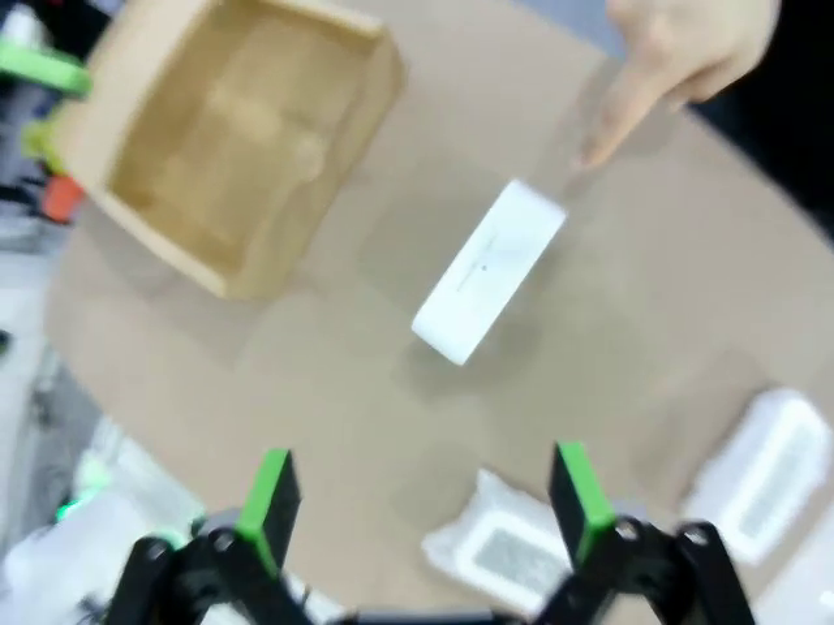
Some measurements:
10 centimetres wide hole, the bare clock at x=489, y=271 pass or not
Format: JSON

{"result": true}

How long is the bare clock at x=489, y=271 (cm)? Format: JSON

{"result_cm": 13.3}

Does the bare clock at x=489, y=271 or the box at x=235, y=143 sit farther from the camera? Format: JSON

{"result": "box"}

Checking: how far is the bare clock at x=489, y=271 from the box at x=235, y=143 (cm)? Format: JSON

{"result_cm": 28.7}

